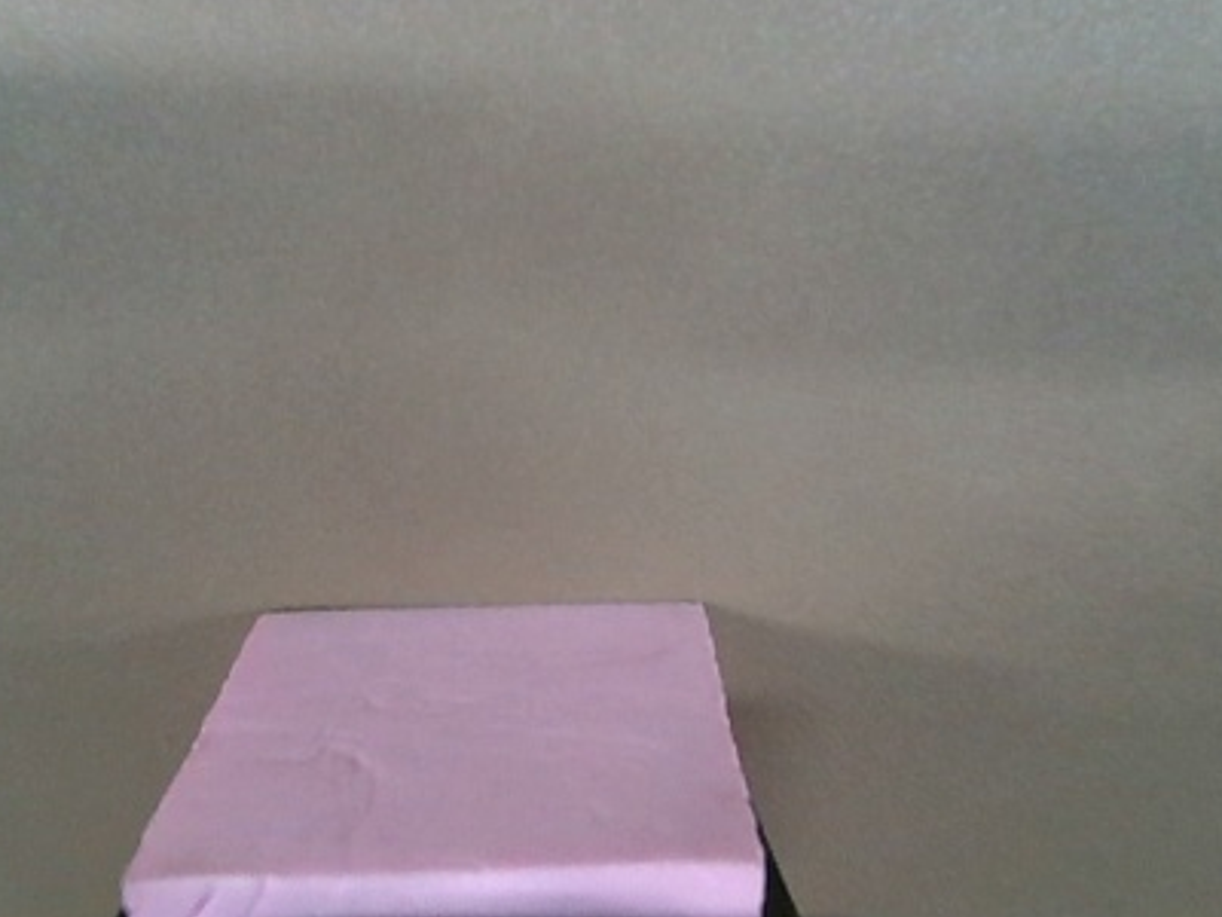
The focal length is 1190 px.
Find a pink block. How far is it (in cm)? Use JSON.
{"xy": [447, 872], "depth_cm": 11.4}
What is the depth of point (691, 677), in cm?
14.9
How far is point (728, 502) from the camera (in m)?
0.16
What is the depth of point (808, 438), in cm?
15.9
